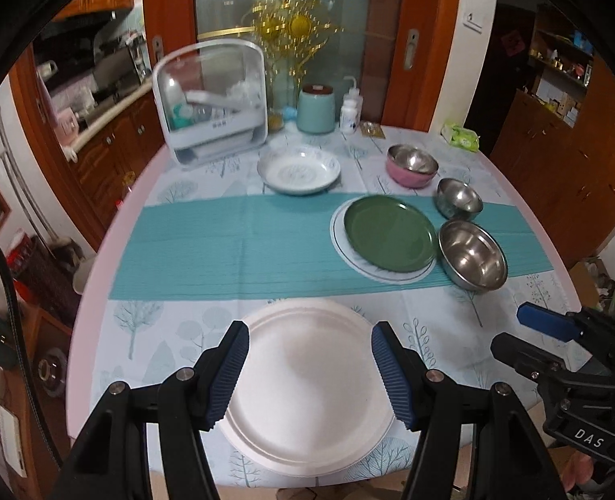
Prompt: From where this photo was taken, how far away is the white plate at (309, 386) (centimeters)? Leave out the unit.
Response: 27.0

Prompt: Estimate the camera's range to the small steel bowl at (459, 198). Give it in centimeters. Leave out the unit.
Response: 46.8

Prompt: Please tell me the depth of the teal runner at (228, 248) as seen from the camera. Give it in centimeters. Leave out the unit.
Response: 39.9

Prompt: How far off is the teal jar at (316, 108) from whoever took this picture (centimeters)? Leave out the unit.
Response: 60.5

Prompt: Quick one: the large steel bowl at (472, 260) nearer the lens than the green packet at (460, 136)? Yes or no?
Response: yes

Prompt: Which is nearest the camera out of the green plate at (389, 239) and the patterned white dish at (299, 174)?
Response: green plate

